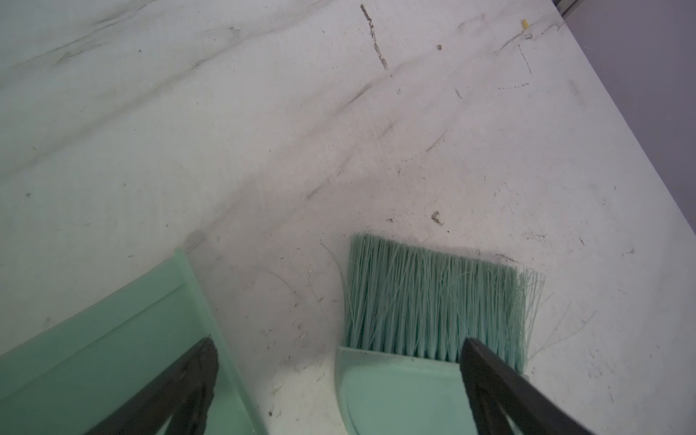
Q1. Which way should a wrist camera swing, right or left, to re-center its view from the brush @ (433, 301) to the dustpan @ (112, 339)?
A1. left

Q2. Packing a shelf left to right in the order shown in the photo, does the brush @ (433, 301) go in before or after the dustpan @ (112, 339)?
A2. after

